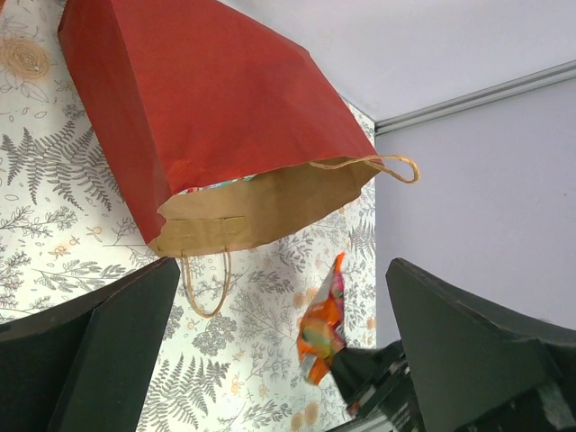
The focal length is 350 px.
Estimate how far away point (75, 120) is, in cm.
38.5
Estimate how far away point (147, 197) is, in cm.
31.2
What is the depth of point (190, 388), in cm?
45.4
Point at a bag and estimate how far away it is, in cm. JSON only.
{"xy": [199, 98], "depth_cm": 29.8}
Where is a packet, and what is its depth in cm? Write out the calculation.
Pixel: (320, 335)
Opposite edges: (302, 319), (343, 318)
Size in the image = √((343 - 302)² + (319 - 318)²) = 41 px
Actual size ≈ 5.2 cm
Distance from the camera = focal length · actual size / size in the image = 350 · 5.2 / 41 = 44.4 cm
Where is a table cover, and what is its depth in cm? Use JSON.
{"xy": [227, 373], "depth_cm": 49.9}
